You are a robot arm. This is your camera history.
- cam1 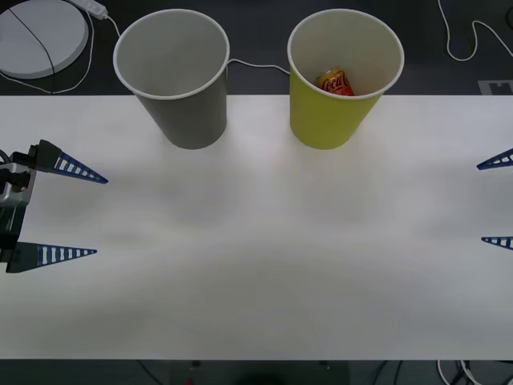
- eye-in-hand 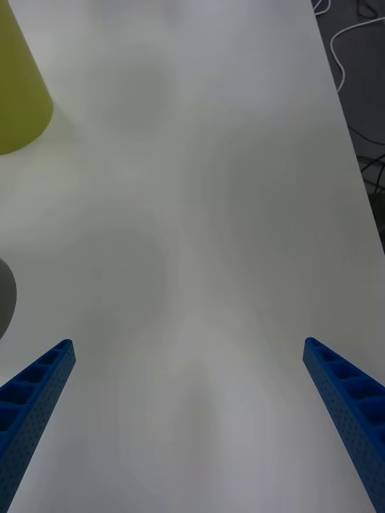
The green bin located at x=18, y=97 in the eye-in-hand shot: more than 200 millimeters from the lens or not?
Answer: Yep
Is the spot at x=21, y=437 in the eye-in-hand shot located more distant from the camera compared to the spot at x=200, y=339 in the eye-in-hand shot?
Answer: Nope
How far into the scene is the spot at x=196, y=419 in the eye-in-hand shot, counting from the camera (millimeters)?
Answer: 323 millimeters
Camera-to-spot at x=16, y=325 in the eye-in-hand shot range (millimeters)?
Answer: 376 millimeters
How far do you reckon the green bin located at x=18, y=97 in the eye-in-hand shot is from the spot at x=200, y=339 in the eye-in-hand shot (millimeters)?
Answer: 392 millimeters
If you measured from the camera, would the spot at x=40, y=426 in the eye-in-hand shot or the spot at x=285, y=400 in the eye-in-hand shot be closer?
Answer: The spot at x=40, y=426 in the eye-in-hand shot
